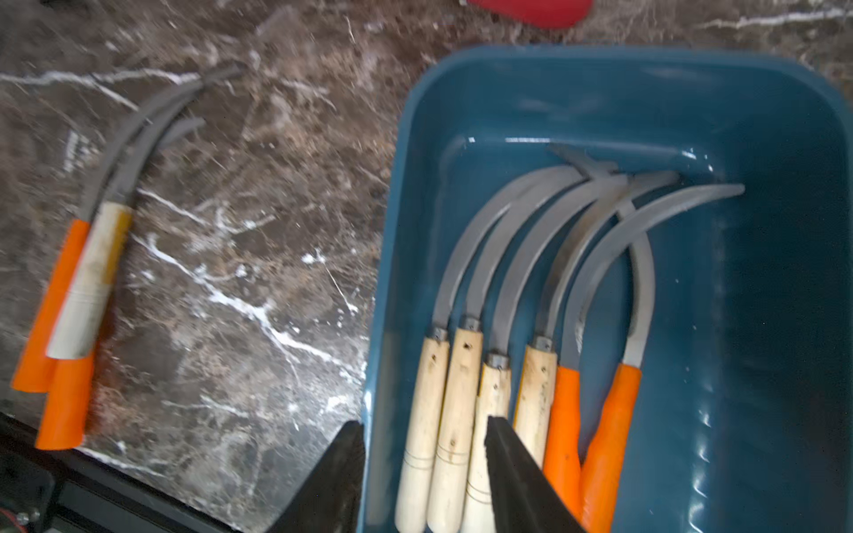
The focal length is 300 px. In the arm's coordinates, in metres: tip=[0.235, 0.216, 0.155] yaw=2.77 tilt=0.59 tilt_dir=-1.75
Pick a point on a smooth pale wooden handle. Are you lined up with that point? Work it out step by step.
Smooth pale wooden handle: pixel (460, 393)
Spot straight below the gripper: (447, 360)
Gap right in the picture ≈ 0.009 m
Gap up in the picture ≈ -0.021 m
Picture right, in the arm's axes = (cos(yaw), sin(yaw)) = (cos(2.77), sin(2.77)) = (-0.932, 0.363)
Picture up, in the arm's axes = (-sin(yaw), cos(yaw)) = (-0.363, -0.932)
Move = gap right * picture right + gap up * picture up = 0.009 * (-0.932, 0.363) + (-0.021) * (-0.363, -0.932) = (-0.001, 0.023) m
Target = tip + move = (0.235, 0.216) + (-0.001, 0.023) = (0.234, 0.239) m
Length of the move = sqrt((-0.001)^2 + 0.023^2) = 0.023 m
Lined up (within 0.02 m)? 0.023 >= 0.02, so no
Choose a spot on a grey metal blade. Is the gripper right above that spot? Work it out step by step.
Grey metal blade: pixel (691, 196)
Spot straight below the gripper: (447, 360)
Gap right in the picture ≈ 0.170 m
Gap up in the picture ≈ 0.109 m
Picture right, in the arm's axes = (cos(yaw), sin(yaw)) = (cos(2.77), sin(2.77)) = (-0.932, 0.363)
Picture up, in the arm's axes = (-sin(yaw), cos(yaw)) = (-0.363, -0.932)
Move = gap right * picture right + gap up * picture up = 0.170 * (-0.932, 0.363) + 0.109 * (-0.363, -0.932) = (-0.198, -0.040) m
Target = tip + move = (0.235, 0.216) + (-0.198, -0.040) = (0.037, 0.176) m
Length of the move = sqrt((-0.198)^2 + (-0.040)^2) = 0.202 m
Lined up (within 0.02 m)? 0.202 >= 0.02, so no
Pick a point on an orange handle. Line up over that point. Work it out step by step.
Orange handle: pixel (605, 454)
Spot straight below the gripper: (447, 360)
Gap right in the picture ≈ 0.108 m
Gap up in the picture ≈ -0.056 m
Picture right, in the arm's axes = (cos(yaw), sin(yaw)) = (cos(2.77), sin(2.77)) = (-0.932, 0.363)
Picture up, in the arm's axes = (-sin(yaw), cos(yaw)) = (-0.363, -0.932)
Move = gap right * picture right + gap up * picture up = 0.108 * (-0.932, 0.363) + (-0.056) * (-0.363, -0.932) = (-0.080, 0.091) m
Target = tip + move = (0.235, 0.216) + (-0.080, 0.091) = (0.155, 0.307) m
Length of the move = sqrt((-0.080)^2 + 0.091^2) = 0.121 m
Already lined up (within 0.02 m)? 0.121 >= 0.02, so no
